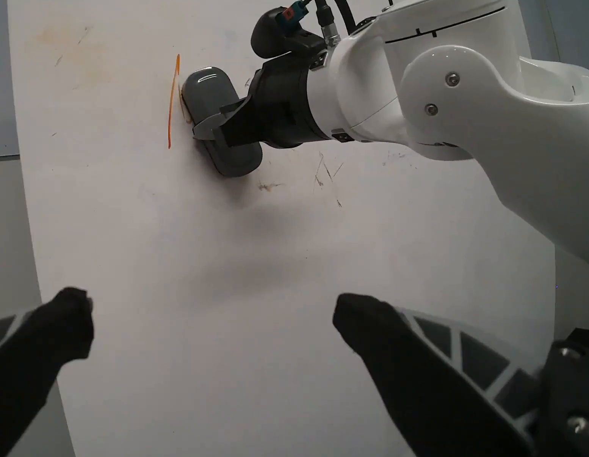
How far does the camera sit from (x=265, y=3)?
0.450m

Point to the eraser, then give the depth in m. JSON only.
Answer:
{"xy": [207, 90], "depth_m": 0.374}

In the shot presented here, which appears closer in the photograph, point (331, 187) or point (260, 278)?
point (260, 278)

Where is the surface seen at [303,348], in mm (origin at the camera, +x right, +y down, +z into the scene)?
(15, 159, 500)

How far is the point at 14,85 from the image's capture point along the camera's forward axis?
278 mm

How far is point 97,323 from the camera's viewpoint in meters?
0.336

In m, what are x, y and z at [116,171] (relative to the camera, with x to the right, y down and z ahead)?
(-0.176, -0.056, 0.343)

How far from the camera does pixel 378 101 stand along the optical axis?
0.879 ft

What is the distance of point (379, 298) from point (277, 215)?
0.744 feet

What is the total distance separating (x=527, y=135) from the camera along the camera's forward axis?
0.192 m

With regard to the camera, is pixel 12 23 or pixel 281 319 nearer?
pixel 12 23

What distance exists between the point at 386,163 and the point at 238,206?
10.64 inches

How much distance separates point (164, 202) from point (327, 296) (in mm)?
263

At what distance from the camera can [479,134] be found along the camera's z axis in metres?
0.207

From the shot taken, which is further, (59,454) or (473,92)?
(59,454)

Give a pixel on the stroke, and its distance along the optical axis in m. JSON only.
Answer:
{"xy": [169, 124], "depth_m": 0.377}

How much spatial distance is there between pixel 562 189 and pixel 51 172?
1.256 feet

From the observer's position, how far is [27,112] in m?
0.287

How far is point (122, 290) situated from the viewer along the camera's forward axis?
35.0 centimetres
